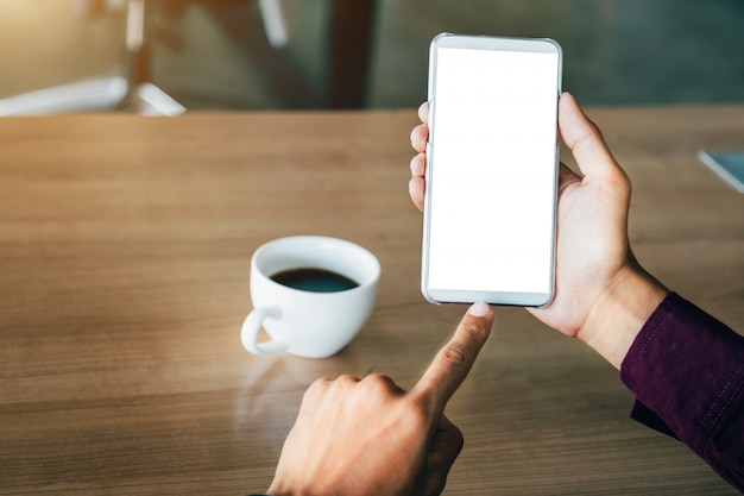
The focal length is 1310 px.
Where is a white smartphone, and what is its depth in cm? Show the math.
Position in the image: (491, 169)
Opposite edges: (489, 302), (496, 38)
Span in pixels = √((496 - 489)² + (302 - 38)²) = 264 px
Real span ≈ 16.4 cm
Distance from the camera = focal length × real span / span in pixels = 1310 × 16.4 / 264 = 81.4 cm
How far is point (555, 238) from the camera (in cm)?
81.2
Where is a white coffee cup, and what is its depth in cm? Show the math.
Position in the image: (314, 305)
Opposite edges: (240, 339), (373, 256)
Span in pixels = √((373 - 240)² + (339 - 256)²) = 157 px
Real span ≈ 9.7 cm
Distance from the camera = focal length × real span / span in pixels = 1310 × 9.7 / 157 = 80.9 cm
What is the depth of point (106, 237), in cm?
93.3
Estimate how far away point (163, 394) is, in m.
0.788
